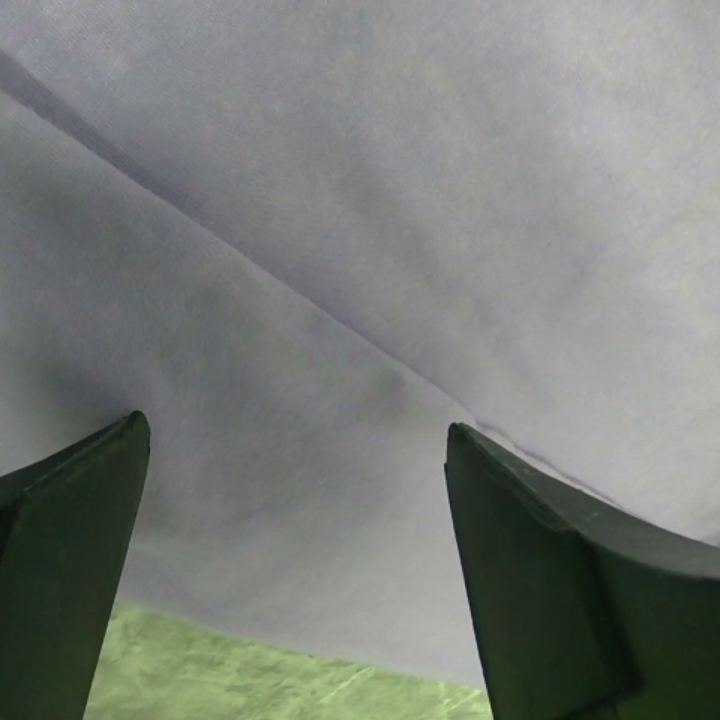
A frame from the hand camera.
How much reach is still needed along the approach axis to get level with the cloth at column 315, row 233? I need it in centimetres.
4.3 cm
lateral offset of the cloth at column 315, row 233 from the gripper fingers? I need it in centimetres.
0.5 cm right
